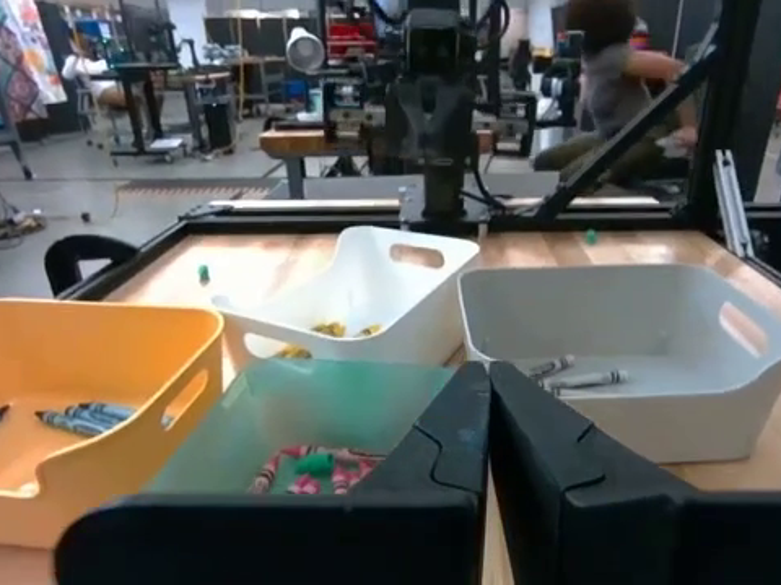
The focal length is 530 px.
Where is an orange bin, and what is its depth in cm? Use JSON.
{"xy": [34, 356], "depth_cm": 37.6}
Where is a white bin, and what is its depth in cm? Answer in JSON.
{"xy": [656, 322], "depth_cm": 42.6}
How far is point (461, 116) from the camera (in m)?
0.44
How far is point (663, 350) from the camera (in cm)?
43.3
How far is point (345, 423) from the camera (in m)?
0.33
